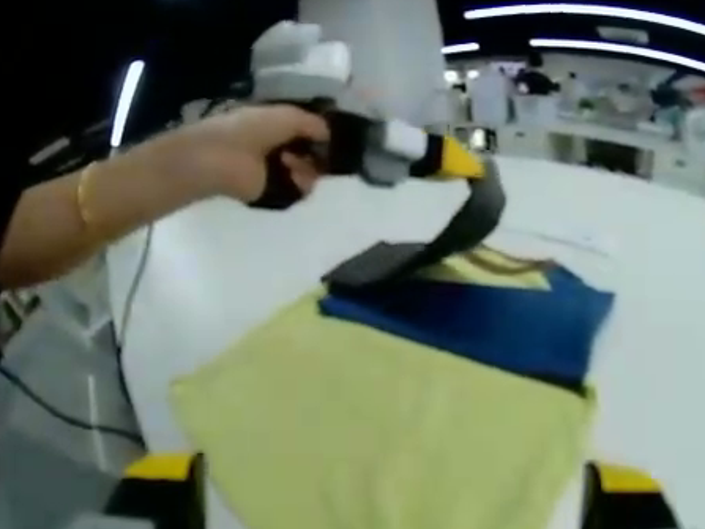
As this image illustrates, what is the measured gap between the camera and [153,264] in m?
0.747

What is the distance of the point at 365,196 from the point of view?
80.7 centimetres

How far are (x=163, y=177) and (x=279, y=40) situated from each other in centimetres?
12.4

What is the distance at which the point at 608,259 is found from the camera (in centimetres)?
36.7

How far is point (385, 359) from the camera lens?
0.297m

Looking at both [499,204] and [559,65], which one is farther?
[559,65]

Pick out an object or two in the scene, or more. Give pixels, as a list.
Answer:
- black sleeve [407, 253]

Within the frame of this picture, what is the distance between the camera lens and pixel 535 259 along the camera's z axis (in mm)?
395

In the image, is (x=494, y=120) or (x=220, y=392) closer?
(x=220, y=392)

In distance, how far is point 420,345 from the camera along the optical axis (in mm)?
306

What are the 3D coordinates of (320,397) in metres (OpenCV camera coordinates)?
(-0.029, 0.115, 0.272)

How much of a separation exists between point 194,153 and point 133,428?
1.004ft

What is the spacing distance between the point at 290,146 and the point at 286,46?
76mm

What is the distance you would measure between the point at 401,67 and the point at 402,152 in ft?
9.981

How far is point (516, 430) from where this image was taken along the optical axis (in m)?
0.196

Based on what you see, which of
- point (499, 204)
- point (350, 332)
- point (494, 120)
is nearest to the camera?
point (499, 204)

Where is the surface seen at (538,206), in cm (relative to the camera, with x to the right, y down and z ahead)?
(36.5, -12.7, 57.9)

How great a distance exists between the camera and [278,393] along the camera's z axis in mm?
285
